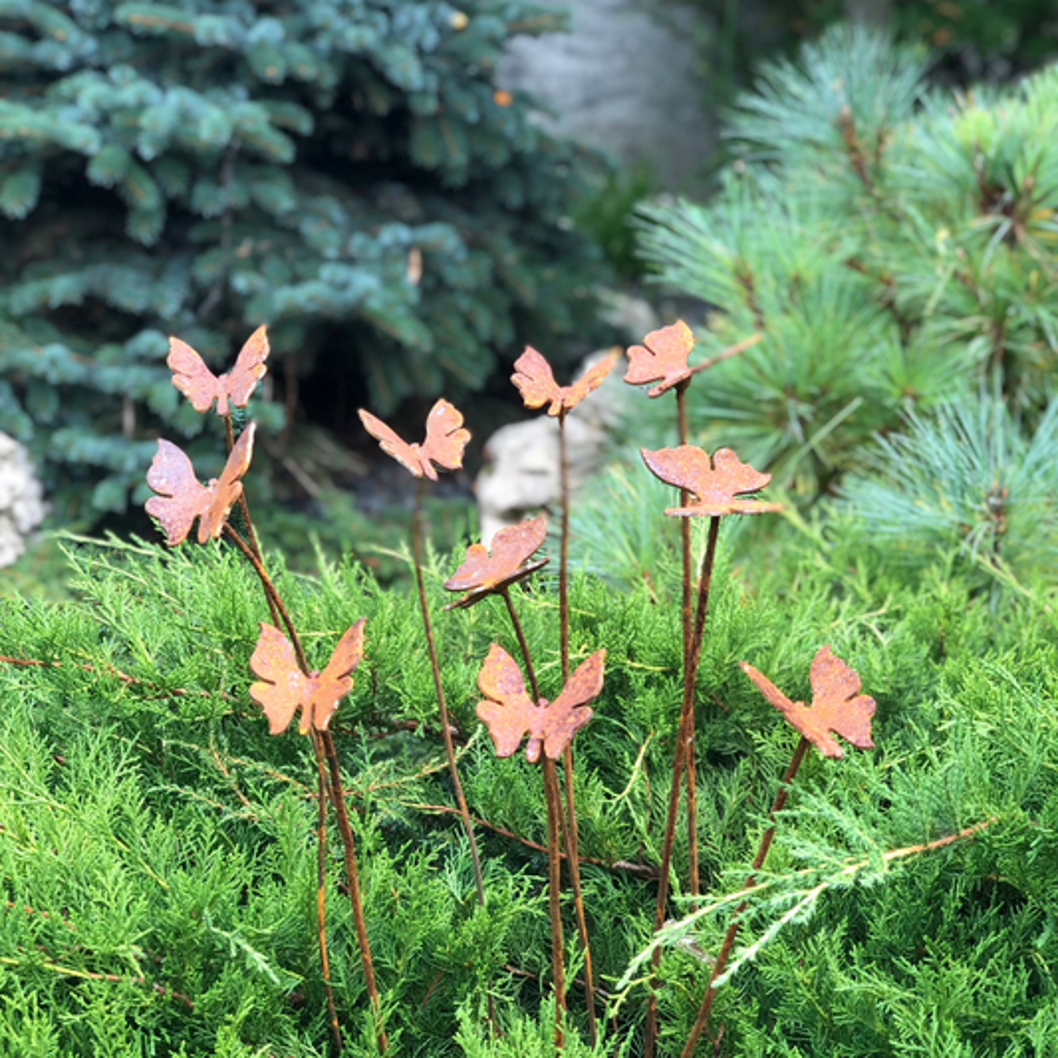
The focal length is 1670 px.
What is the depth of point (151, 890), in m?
0.94
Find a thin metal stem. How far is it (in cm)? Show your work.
Pixel: (570, 751)
Edge pixels: (558, 417), (594, 1043)
Span in pixels = √((594 - 558)² + (1043 - 417)²) = 627 px
True span ≈ 34.1 cm
Depth = focal length · true span / span in pixels = 1670 · 34.1 / 627 = 90.8 cm
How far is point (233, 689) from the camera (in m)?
1.10
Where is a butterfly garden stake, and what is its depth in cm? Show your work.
Pixel: (272, 644)
Edge pixels: (177, 340), (386, 1049)
Span in pixels = √((386 - 177)² + (1049 - 340)²) = 739 px
True span ≈ 37.9 cm
Depth = focal length · true span / span in pixels = 1670 · 37.9 / 739 = 85.6 cm
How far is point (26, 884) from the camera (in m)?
0.93
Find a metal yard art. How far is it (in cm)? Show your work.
Pixel: (193, 493)
Edge pixels: (157, 519), (253, 447)
Span in pixels = √((253 - 157)² + (519 - 447)²) = 120 px
True span ≈ 6.2 cm
Depth = focal length · true span / span in pixels = 1670 · 6.2 / 120 = 86.3 cm
